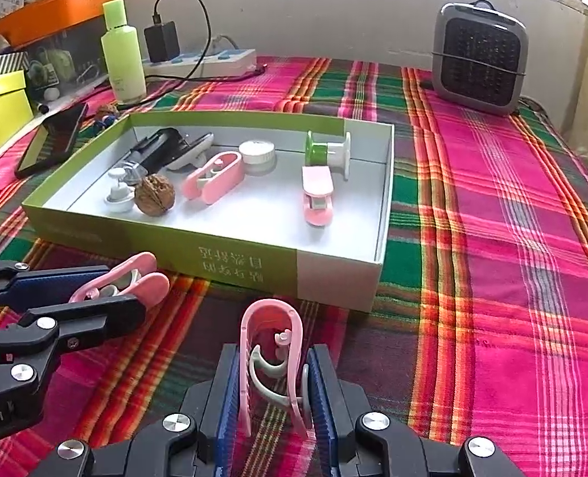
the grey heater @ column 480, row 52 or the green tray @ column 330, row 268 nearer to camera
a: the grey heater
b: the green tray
b
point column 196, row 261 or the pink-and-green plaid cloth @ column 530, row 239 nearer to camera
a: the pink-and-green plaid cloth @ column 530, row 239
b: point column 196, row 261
b
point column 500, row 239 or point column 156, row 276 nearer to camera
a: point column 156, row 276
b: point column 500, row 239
a
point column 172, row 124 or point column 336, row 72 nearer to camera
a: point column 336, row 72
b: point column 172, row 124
b
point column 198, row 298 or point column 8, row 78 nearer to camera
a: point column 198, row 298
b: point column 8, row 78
a
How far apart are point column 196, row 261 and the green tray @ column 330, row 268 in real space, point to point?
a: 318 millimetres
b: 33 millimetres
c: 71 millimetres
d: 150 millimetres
c
